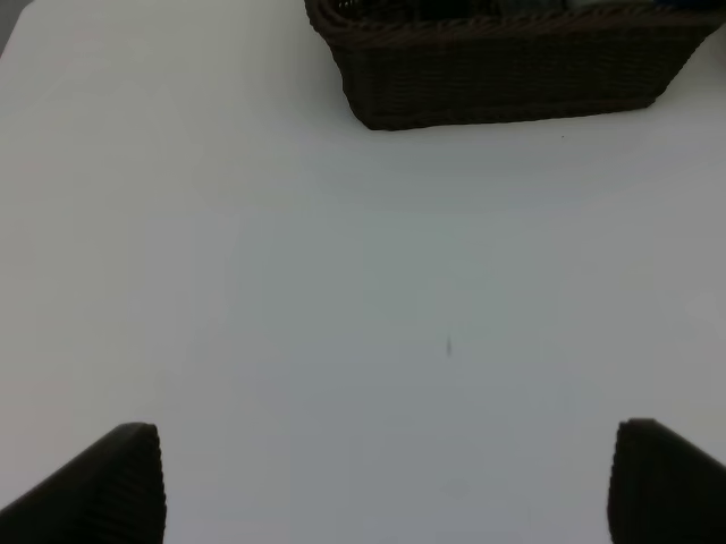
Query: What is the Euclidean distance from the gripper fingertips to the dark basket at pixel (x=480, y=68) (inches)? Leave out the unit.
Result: 15
